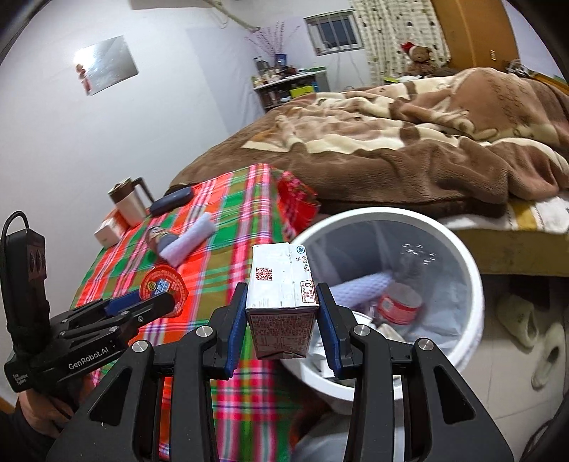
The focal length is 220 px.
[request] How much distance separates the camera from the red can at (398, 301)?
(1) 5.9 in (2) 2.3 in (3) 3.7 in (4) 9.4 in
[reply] (4) 9.4 in
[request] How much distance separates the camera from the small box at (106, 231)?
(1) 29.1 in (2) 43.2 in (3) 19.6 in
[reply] (3) 19.6 in
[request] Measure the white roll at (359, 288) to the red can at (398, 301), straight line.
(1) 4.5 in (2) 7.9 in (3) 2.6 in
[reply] (3) 2.6 in
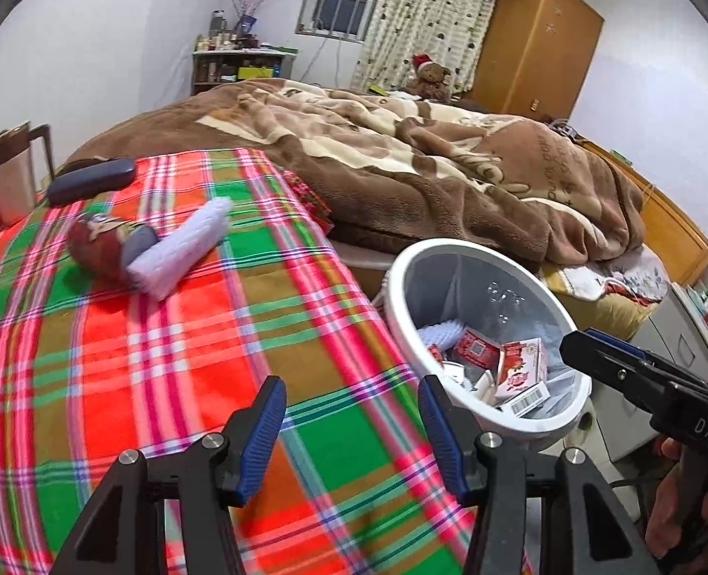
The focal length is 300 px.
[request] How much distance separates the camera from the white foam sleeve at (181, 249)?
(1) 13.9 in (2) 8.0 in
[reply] (2) 8.0 in
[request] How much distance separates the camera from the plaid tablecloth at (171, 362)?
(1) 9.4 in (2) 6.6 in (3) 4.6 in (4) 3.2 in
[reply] (2) 6.6 in
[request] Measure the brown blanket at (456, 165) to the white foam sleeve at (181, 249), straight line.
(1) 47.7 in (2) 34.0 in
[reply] (2) 34.0 in
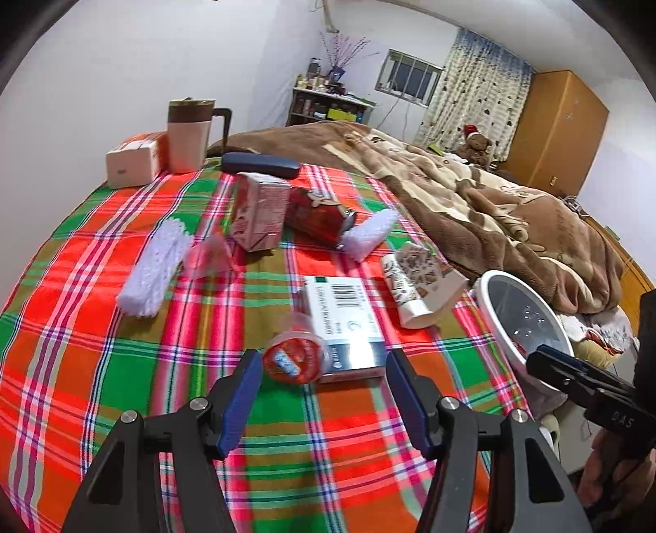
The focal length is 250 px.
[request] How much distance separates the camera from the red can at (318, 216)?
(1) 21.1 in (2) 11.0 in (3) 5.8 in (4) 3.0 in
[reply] (2) 11.0 in
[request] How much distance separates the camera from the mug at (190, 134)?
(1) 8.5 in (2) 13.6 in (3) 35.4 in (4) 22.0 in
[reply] (2) 13.6 in
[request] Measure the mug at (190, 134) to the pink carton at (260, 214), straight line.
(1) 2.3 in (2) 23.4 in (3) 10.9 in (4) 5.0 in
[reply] (3) 10.9 in
